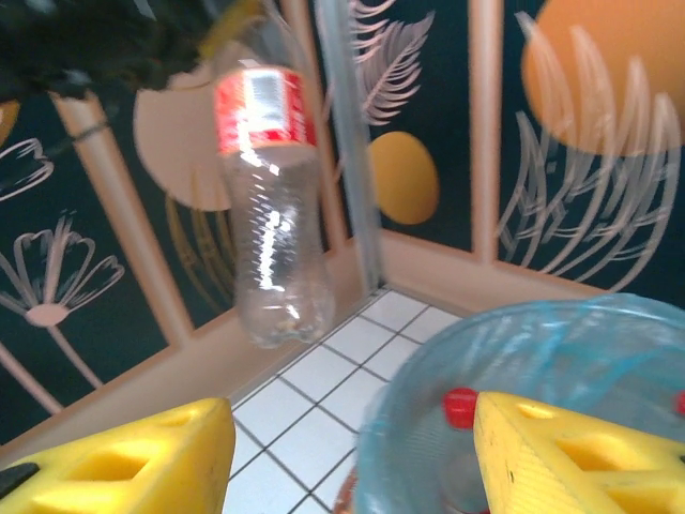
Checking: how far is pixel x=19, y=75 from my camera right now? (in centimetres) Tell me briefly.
Pixel x=19, y=75 is at a depth of 19.4 cm.
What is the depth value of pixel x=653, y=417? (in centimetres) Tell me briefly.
Along the camera's viewing axis, pixel x=653, y=417 is 32.8 cm out.
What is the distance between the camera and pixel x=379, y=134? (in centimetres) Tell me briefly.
The camera sees pixel x=379, y=134 at a depth of 76.8 cm.
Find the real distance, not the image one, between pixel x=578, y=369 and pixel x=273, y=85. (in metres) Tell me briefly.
Measured point to point, pixel x=578, y=369 and pixel x=273, y=85 are 0.310 m apart.
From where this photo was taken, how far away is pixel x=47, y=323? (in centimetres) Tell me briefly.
The camera is separated from pixel x=47, y=323 by 53.2 cm.
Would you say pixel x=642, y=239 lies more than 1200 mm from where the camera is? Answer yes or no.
No
